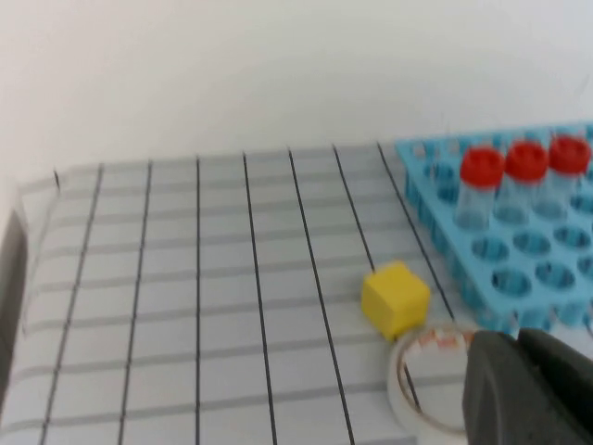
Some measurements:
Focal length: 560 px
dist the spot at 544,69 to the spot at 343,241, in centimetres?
30.5

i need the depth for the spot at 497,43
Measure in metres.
0.588

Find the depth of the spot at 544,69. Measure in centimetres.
61.5

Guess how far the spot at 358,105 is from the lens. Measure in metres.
0.615

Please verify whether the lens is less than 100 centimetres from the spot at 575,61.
Yes

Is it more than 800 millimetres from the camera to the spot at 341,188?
No

